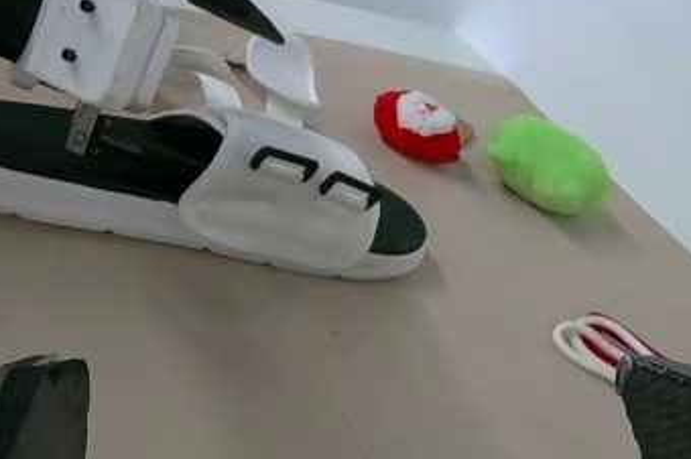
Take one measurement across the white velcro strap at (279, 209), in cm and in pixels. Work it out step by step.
Physical span ≈ 6.9 cm
Edges: (269, 259), (297, 126)
Span in pixels = √((297 - 269)² + (259 - 126)²) = 136 px
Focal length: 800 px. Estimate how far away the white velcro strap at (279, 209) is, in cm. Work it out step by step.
Distance from the camera = focal length × physical span / span in pixels = 800 × 6.9 / 136 = 40.6 cm
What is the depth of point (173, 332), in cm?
35.8
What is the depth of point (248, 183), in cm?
38.6
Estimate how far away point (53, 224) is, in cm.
38.4
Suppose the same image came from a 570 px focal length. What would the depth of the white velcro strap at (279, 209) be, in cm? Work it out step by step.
Distance from the camera = focal length × physical span / span in pixels = 570 × 6.9 / 136 = 28.9 cm
